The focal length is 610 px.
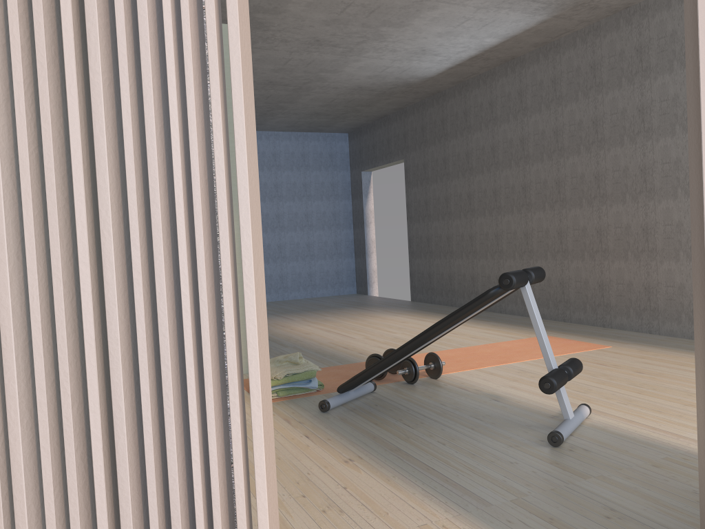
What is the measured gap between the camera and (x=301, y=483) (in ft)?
7.75

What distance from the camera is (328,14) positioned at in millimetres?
4949

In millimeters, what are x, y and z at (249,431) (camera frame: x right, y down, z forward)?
(-515, 835, 3055)

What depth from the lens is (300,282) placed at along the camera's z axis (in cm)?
1018

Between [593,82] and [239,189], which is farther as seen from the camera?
[593,82]

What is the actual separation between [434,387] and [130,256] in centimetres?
313

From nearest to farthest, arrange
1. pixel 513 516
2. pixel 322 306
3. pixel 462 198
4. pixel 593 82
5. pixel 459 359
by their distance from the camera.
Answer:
pixel 513 516 → pixel 459 359 → pixel 593 82 → pixel 462 198 → pixel 322 306

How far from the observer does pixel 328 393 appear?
12.2ft

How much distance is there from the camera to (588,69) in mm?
5603

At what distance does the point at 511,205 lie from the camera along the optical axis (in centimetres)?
671

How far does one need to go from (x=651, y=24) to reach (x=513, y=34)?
1.21 meters

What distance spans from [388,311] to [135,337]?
699 centimetres

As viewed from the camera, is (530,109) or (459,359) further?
(530,109)

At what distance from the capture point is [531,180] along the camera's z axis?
6.39 m

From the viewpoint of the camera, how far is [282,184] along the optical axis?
32.9ft

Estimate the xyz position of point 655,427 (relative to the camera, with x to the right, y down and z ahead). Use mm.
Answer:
(1384, 745, 2793)

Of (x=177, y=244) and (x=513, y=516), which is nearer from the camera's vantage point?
(x=177, y=244)

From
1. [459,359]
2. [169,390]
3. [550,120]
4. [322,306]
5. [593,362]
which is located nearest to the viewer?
[169,390]

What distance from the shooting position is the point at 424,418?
3.12 m

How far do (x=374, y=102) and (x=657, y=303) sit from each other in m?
4.63

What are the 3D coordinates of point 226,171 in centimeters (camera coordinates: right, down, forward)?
(-17, -13, 84)

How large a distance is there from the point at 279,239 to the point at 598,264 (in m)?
5.60

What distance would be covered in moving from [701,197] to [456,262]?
655 cm
